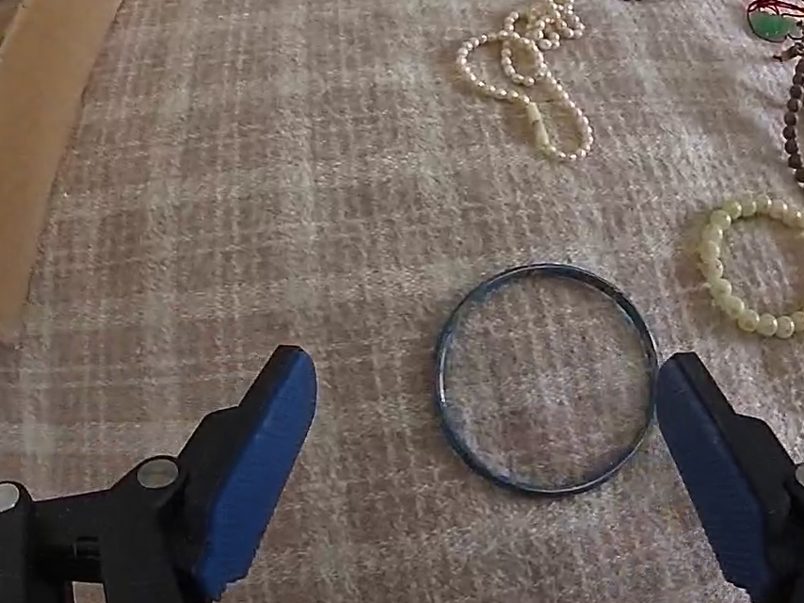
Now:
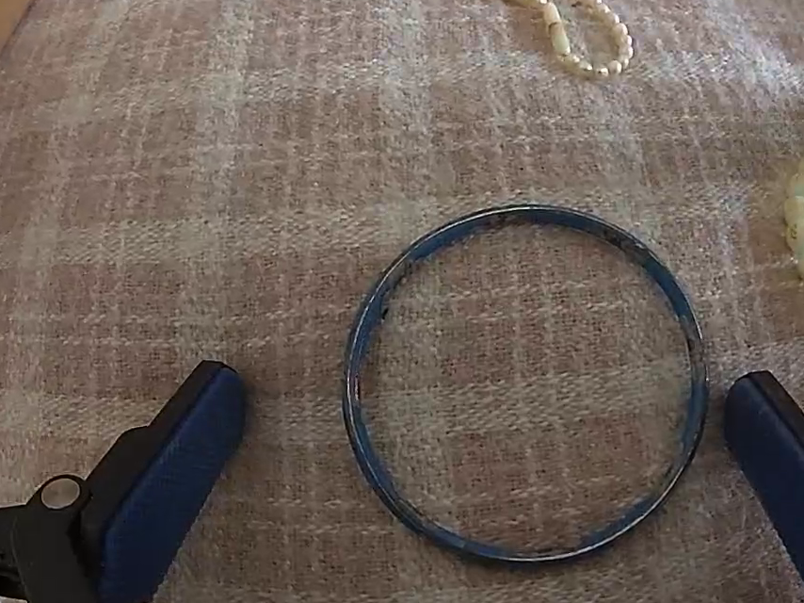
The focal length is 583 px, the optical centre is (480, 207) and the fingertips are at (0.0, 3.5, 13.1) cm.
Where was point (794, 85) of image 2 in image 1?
[709, 153]
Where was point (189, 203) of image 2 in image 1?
[287, 267]
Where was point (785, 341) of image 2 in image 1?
[706, 338]
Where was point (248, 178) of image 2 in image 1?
[331, 246]
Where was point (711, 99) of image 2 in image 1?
[648, 172]
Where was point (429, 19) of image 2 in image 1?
[445, 118]
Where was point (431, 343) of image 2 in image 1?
[480, 353]
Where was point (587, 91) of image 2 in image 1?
[562, 173]
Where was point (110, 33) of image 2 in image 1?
[179, 122]
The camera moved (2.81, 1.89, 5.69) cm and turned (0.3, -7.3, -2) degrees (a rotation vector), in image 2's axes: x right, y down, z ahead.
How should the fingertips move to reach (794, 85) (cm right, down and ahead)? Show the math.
Same point in image 1: (709, 153)
Lens distortion: too large to triangulate
Estimated depth ≈ 14.7 cm
Right of the camera ≈ 9.0 cm
Down from the camera ≈ -3.5 cm
Offset = (right, down, depth) - fingertips = (9.0, -3.5, 14.7) - (0.0, 3.5, 13.1) = (9.0, -7.0, 1.6) cm
If I closed now, would that point be between the fingertips? no
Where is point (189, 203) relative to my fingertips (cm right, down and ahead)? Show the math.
Same point in image 1: (287, 267)
Lens distortion: too large to triangulate
Estimated depth ≈ 11.8 cm
Right of the camera ≈ -6.5 cm
Down from the camera ≈ -0.1 cm
Offset = (right, down, depth) - fingertips = (-6.5, -0.1, 11.8) - (0.0, 3.5, 13.1) = (-6.5, -3.6, -1.3) cm
If I closed now, would that point be between the fingertips? no
